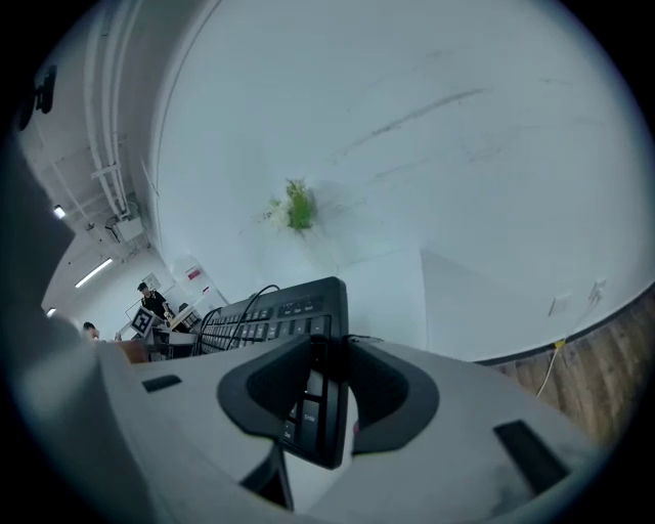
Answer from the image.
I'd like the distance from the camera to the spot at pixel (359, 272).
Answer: 45.8cm
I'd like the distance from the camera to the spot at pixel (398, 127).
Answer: 27.2cm
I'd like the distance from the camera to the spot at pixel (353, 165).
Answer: 36.4cm
